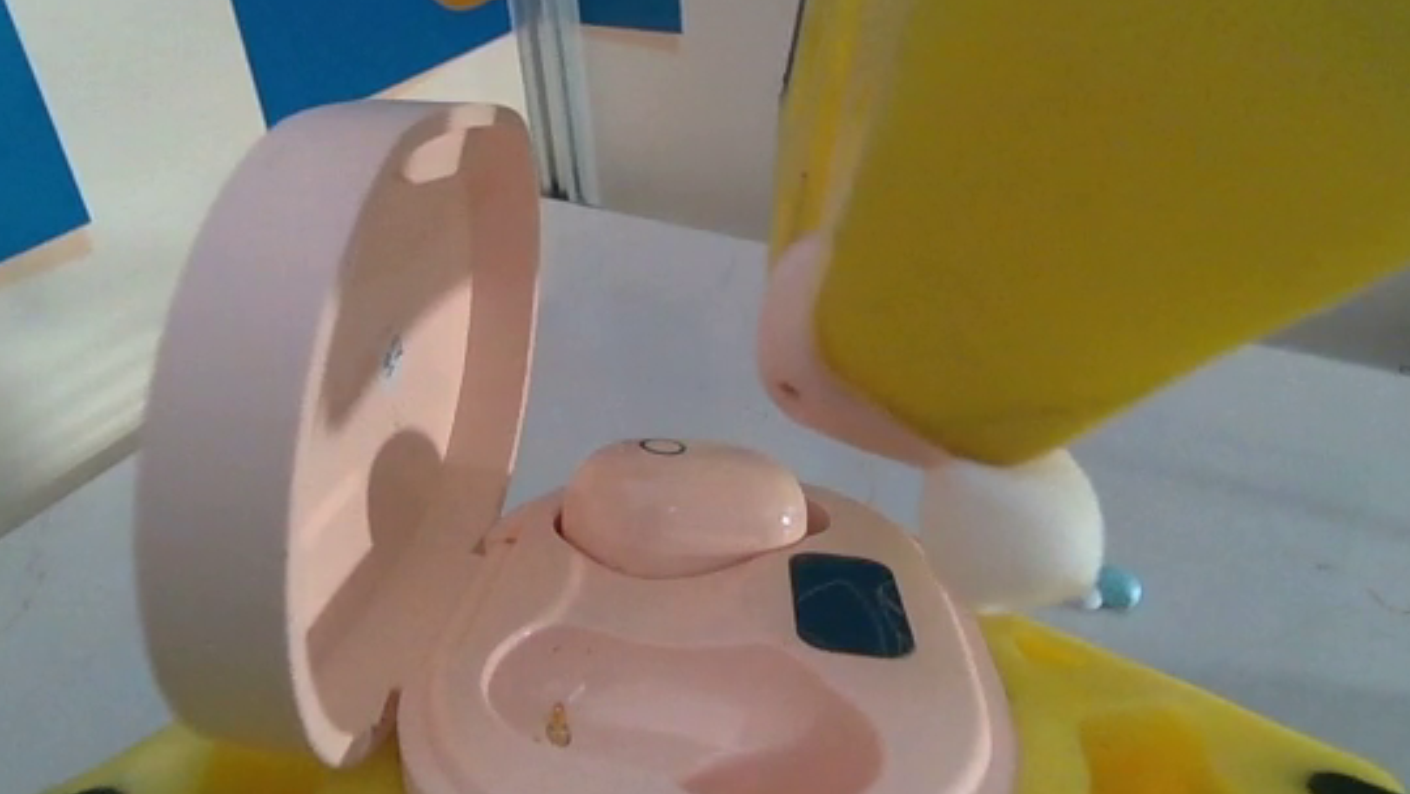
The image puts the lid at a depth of 4.9 cm.
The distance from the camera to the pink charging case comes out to 6.6 cm.
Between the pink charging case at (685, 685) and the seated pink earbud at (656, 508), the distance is 1.7 cm.
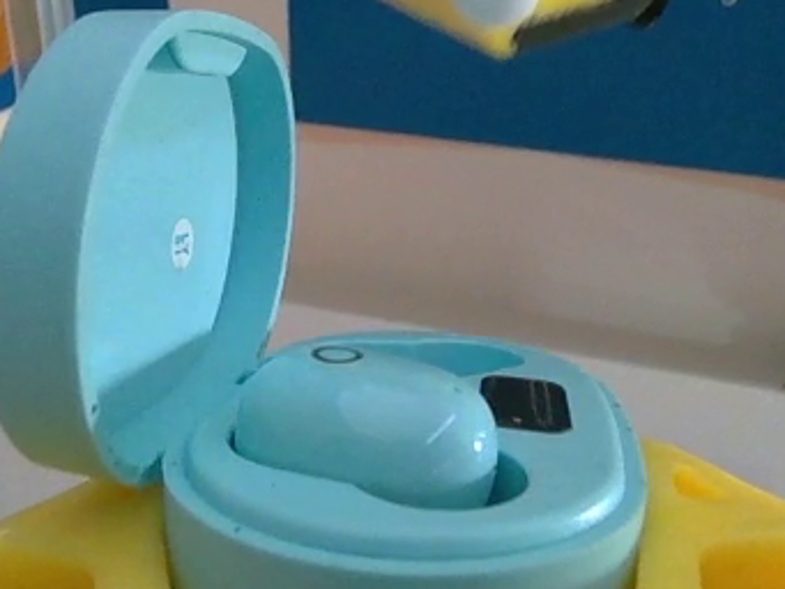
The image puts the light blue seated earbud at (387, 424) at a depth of 6.7 cm.
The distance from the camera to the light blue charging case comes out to 8.2 cm.
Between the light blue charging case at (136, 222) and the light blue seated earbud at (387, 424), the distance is 3.1 cm.
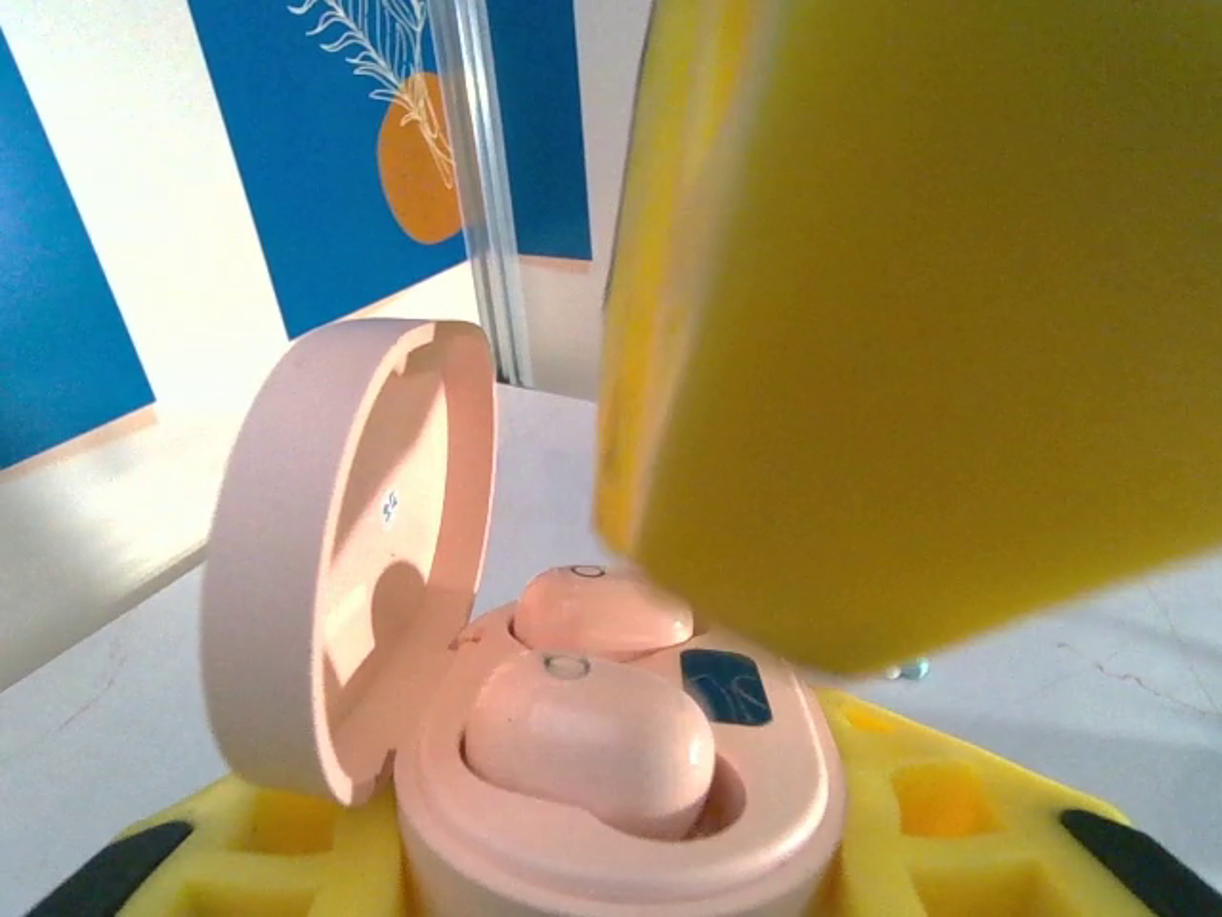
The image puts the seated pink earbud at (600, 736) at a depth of 5.8 cm.
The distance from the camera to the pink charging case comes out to 7.2 cm.
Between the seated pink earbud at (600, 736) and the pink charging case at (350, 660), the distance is 2.8 cm.
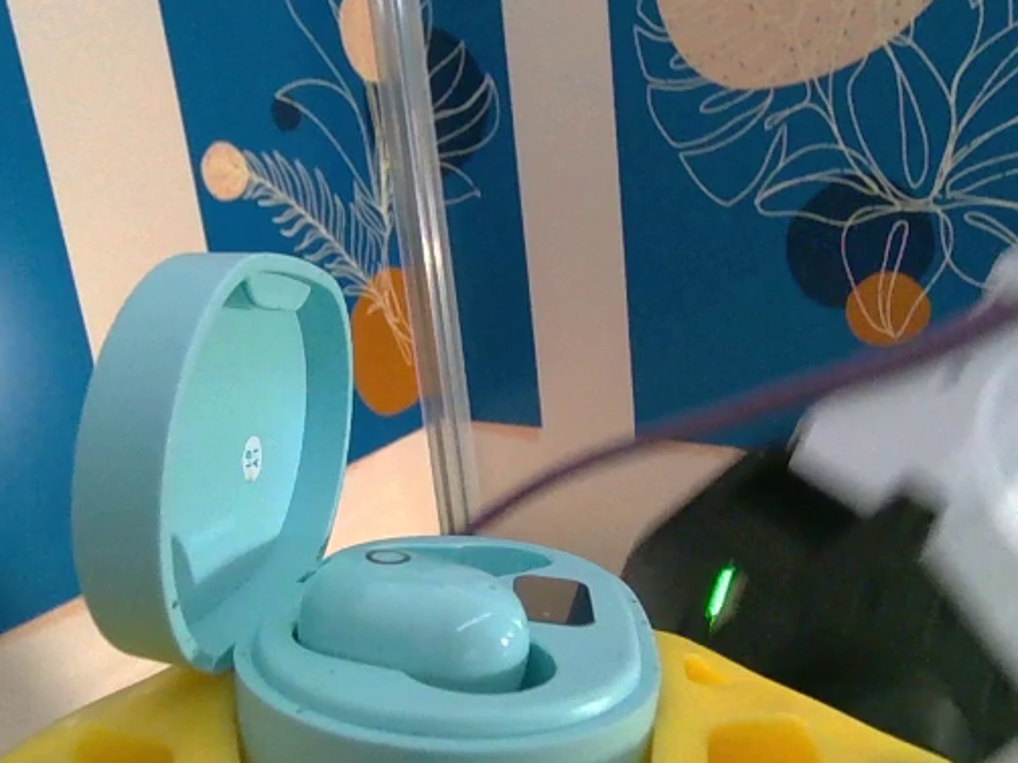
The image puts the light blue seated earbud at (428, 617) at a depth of 6.7 cm.
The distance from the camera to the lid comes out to 8.4 cm.
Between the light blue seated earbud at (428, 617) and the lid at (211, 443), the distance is 3.2 cm.
